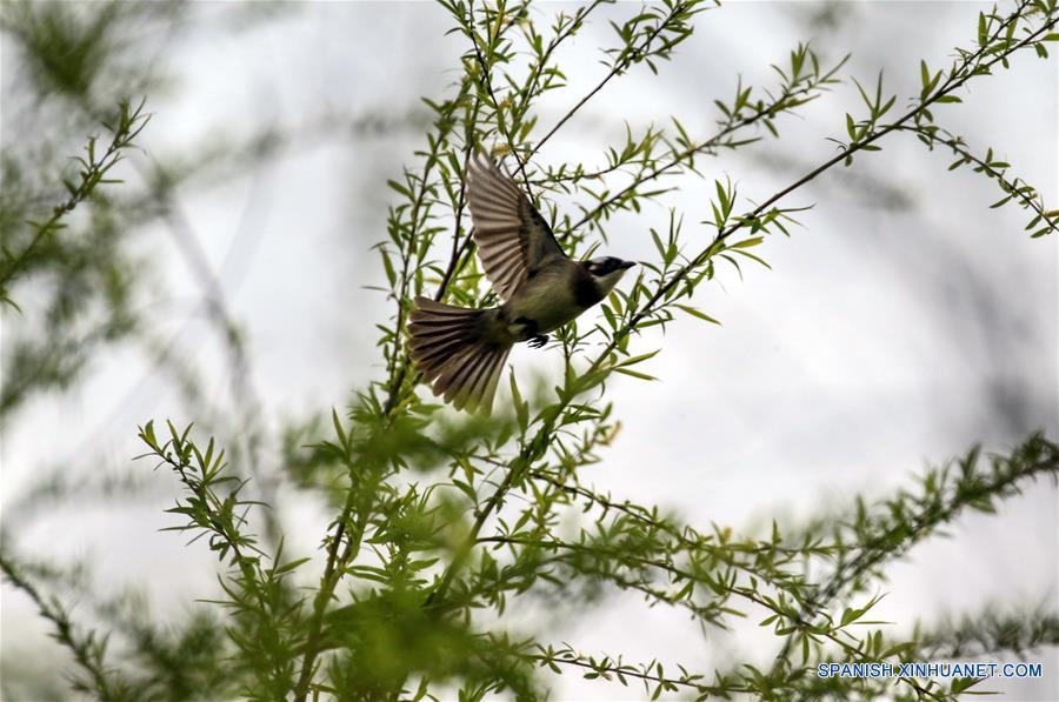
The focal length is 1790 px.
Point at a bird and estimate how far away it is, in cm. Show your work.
Pixel: (517, 283)
Edge pixels: (446, 401), (543, 218)
Size in the image = sqrt((543 - 446)**2 + (401 - 218)**2) = 207 px
Physical size ~ 16.0 cm
Depth = focal length * physical size / size in the image = 1790 * 16.0 / 207 = 138.4 cm
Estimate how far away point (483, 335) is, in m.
1.412
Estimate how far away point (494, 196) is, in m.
1.382
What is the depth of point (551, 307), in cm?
137.1
